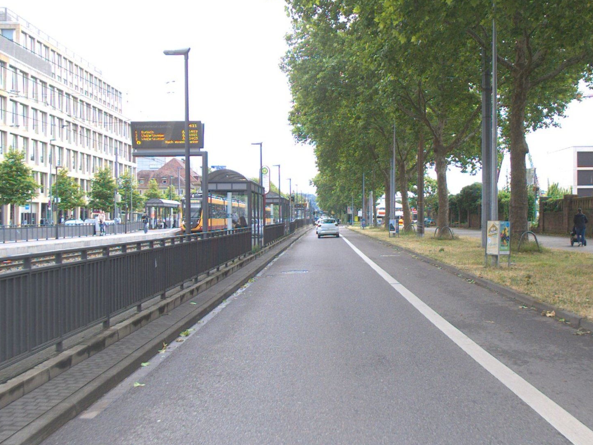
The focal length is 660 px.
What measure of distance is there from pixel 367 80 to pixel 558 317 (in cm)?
2470

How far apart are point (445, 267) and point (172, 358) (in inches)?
479

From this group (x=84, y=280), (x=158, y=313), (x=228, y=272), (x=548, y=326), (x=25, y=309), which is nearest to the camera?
(x=25, y=309)

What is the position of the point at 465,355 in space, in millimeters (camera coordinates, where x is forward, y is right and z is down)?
(7281, 1888, 1408)

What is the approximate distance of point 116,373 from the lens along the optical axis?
249 inches

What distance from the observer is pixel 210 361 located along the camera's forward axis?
728 cm

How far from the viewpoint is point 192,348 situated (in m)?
8.00

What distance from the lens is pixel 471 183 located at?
69100 millimetres

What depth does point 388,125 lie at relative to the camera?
160 feet

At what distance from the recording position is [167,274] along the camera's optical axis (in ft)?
35.9

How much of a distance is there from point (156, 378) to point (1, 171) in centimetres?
6321

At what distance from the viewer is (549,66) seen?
83.9ft

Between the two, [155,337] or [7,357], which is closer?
[7,357]

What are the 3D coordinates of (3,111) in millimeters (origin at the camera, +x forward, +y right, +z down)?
(76634, -33070, -11925)

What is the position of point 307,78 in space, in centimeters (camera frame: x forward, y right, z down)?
(3503, 60, -728)

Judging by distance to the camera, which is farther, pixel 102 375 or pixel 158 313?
pixel 158 313

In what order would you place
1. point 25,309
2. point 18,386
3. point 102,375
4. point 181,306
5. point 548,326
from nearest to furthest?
point 18,386 → point 25,309 → point 102,375 → point 548,326 → point 181,306

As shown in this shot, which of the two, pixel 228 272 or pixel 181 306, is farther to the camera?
pixel 228 272

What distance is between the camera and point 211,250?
600 inches

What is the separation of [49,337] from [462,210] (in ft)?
233

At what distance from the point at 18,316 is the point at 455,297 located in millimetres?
8513

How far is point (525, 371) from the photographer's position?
6451 millimetres

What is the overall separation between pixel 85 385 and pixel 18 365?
57 centimetres
